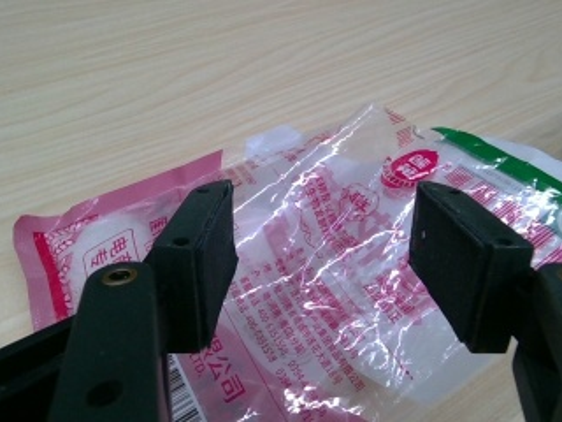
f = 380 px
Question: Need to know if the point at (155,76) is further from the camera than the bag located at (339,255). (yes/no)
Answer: Yes.

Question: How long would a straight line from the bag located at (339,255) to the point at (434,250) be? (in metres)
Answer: About 0.068 m.

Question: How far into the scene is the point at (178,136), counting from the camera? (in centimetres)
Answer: About 24.5 cm.

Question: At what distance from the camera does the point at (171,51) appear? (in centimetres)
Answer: About 30.2 cm.

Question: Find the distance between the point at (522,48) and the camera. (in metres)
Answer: About 0.321 m.

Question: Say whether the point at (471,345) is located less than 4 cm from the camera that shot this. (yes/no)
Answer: No.

